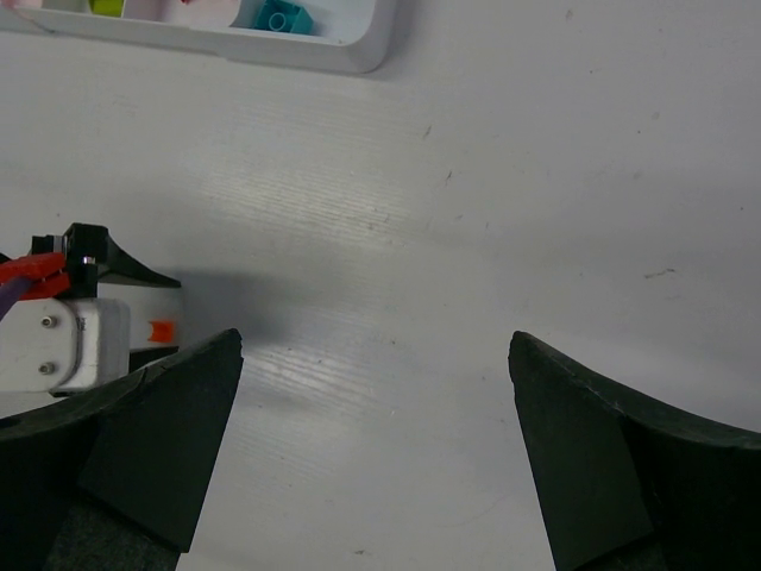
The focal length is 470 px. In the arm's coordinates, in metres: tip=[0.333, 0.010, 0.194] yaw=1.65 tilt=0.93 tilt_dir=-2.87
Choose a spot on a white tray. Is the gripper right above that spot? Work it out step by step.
White tray: at (328, 48)
Going straight down, the gripper lands at: (448, 317)
Offset right in the picture ≈ -0.074 m
Offset up in the picture ≈ 0.179 m
Picture right, in the arm's axes = (cos(yaw), sin(yaw)) = (cos(1.65), sin(1.65)) = (-0.079, 0.997)
Picture up, in the arm's axes = (-sin(yaw), cos(yaw)) = (-0.997, -0.079)
Move = offset right · picture right + offset up · picture up = -0.074 · (-0.079, 0.997) + 0.179 · (-0.997, -0.079) = (-0.173, -0.088) m
Goal = tip + move = (0.333, 0.010) + (-0.173, -0.088) = (0.160, -0.078) m
Distance to move = √((-0.173)² + (-0.088)²) = 0.194 m
Lined up (within 0.02 m)? 0.194 ≥ 0.02, so no
